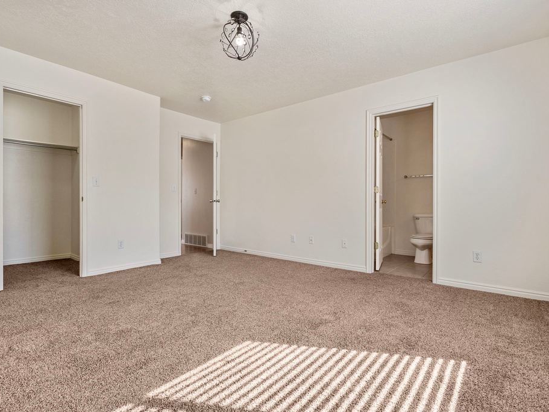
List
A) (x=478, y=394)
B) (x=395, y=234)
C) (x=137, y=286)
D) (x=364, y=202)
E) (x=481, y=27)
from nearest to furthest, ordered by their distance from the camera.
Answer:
1. (x=478, y=394)
2. (x=481, y=27)
3. (x=137, y=286)
4. (x=364, y=202)
5. (x=395, y=234)

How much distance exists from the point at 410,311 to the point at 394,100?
239cm

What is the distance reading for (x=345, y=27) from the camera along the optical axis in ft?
8.21

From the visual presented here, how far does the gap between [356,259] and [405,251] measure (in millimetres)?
1801

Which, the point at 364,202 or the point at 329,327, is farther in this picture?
the point at 364,202

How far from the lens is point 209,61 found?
3.14 m

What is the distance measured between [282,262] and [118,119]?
2884 mm

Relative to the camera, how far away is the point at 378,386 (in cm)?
140

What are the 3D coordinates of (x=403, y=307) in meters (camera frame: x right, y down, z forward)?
(1.07, 0.85, 2.46)

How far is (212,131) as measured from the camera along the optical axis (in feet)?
17.7

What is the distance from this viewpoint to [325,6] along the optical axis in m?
2.24

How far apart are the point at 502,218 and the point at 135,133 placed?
4.30m

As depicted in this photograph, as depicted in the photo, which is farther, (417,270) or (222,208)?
(222,208)

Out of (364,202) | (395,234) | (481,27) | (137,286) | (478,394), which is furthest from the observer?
(395,234)

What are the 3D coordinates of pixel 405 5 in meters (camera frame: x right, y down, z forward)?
(0.98, -1.49, 2.21)

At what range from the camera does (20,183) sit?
4330 millimetres

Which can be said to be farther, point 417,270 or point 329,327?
point 417,270

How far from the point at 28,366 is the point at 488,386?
230cm

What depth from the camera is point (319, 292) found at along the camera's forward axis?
2923mm

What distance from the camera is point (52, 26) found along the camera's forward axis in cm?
255

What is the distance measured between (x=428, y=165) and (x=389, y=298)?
3.07m

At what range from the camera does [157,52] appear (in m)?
2.97

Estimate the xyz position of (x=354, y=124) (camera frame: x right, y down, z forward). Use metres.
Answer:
(1.02, -1.05, 3.82)
